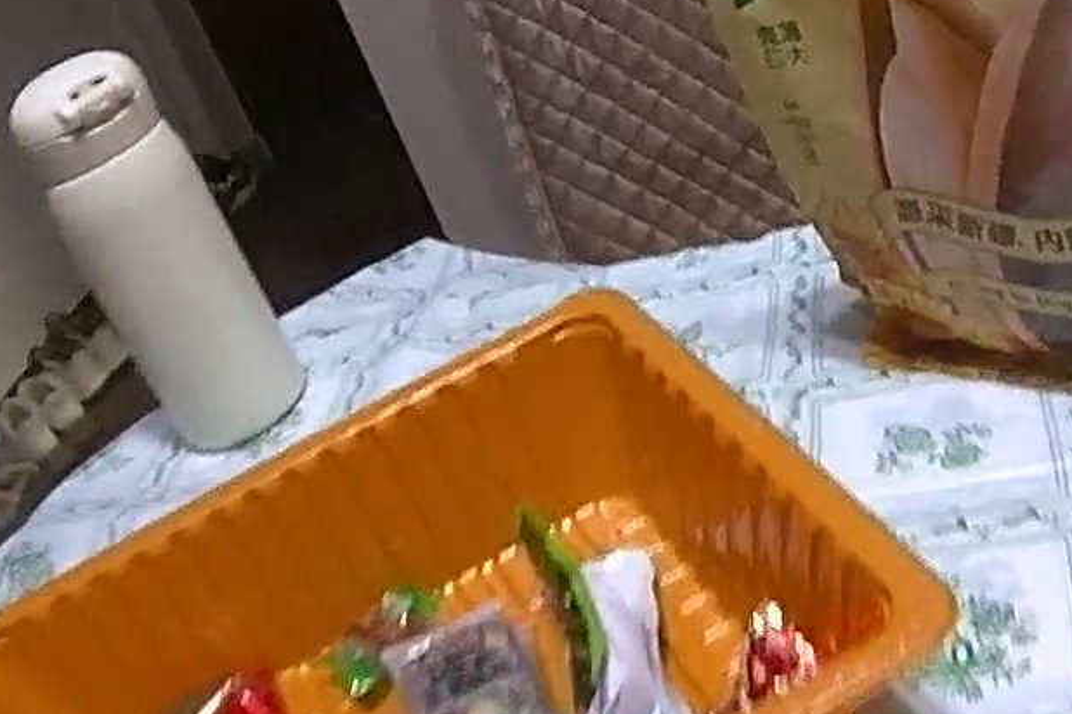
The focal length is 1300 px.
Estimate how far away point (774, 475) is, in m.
0.342
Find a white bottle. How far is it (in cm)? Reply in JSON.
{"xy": [136, 214], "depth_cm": 53.1}
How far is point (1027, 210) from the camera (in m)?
0.375
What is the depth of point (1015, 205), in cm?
37.7
